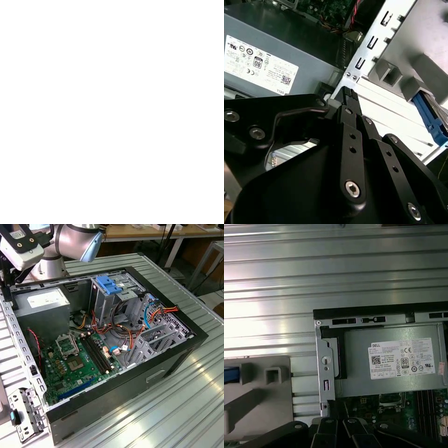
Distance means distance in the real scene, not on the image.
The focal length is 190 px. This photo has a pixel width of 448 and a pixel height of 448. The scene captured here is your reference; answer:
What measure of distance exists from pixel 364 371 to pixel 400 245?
0.316 m

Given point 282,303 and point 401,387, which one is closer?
point 401,387

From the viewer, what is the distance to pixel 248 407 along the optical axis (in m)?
0.294

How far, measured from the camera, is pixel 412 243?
1.326 ft

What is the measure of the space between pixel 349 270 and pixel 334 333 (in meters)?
0.228

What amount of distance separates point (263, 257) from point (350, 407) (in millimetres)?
348

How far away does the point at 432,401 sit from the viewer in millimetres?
360

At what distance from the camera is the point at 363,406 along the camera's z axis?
0.349 m

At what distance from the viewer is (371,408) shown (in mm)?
350

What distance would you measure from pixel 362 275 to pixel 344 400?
0.255m

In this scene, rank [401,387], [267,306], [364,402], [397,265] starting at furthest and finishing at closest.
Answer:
[397,265], [267,306], [364,402], [401,387]

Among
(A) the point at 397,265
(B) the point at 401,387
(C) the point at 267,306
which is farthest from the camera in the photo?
(A) the point at 397,265

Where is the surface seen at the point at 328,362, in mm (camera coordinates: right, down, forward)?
(-9, 29, 201)

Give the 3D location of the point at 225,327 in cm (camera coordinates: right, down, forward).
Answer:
(-22.4, -1.7, 36.0)

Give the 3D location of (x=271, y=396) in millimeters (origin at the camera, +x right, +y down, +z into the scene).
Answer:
(-126, 119, 352)

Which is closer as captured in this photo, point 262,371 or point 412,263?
point 262,371

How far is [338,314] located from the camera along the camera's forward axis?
20.9cm

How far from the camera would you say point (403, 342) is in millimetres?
223

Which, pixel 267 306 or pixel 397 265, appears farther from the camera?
pixel 397 265

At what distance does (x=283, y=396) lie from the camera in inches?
13.95

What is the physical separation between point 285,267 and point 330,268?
0.306ft

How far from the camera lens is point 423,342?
0.739 ft

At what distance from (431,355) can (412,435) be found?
0.151 meters
